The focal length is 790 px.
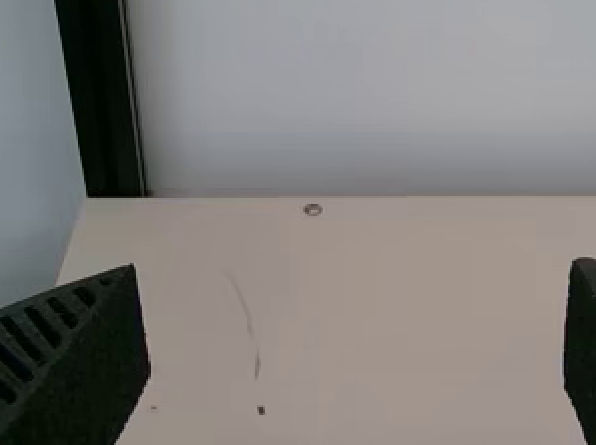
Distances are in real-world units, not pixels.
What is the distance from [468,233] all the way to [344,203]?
10.0cm

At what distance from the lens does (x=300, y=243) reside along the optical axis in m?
0.565

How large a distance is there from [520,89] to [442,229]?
138 millimetres

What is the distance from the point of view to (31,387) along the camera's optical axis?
0.345 ft

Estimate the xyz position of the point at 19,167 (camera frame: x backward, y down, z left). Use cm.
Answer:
(-64.5, -4.2, 21.4)

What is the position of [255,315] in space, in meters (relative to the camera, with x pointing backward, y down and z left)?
(-0.499, 0.059, 0.025)

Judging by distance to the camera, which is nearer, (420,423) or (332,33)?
(420,423)

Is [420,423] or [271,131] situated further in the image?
[271,131]

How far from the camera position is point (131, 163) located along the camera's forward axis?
60.1cm

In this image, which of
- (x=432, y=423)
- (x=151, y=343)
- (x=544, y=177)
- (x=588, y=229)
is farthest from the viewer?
(x=544, y=177)

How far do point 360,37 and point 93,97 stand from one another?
0.196 m

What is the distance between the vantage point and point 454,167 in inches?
25.86

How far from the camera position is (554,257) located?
557 millimetres

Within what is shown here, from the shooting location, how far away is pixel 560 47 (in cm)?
60.4

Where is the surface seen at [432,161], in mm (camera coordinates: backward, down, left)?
(-654, -51, -113)

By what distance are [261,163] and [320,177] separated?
0.161ft

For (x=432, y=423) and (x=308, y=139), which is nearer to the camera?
(x=432, y=423)

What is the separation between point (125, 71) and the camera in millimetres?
563

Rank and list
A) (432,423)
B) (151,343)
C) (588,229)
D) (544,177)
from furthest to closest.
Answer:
(544,177) → (588,229) → (151,343) → (432,423)

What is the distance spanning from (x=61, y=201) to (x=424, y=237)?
0.297m

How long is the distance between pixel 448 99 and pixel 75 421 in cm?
54.6

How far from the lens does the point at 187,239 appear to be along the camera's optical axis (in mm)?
568

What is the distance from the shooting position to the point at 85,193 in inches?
24.00
